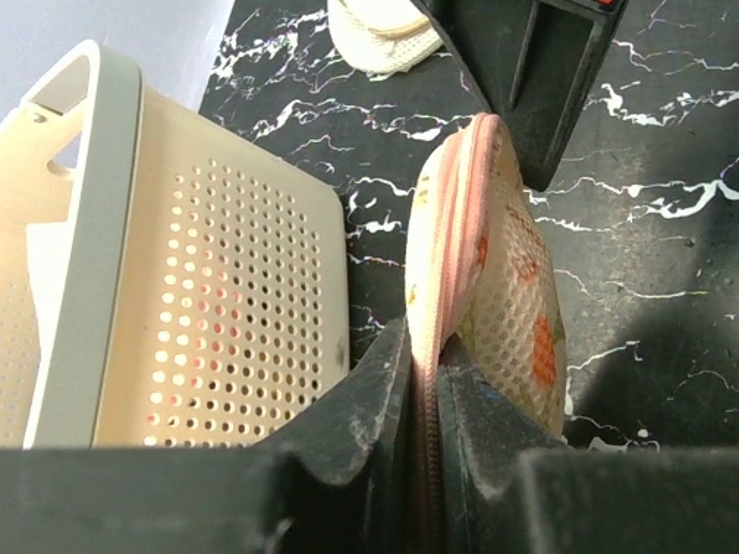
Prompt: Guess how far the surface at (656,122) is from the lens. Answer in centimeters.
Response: 31.6

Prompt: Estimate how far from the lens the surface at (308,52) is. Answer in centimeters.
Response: 57.8

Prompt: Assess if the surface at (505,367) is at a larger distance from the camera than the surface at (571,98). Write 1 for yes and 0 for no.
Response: 0

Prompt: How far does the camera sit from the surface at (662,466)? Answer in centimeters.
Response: 3.2

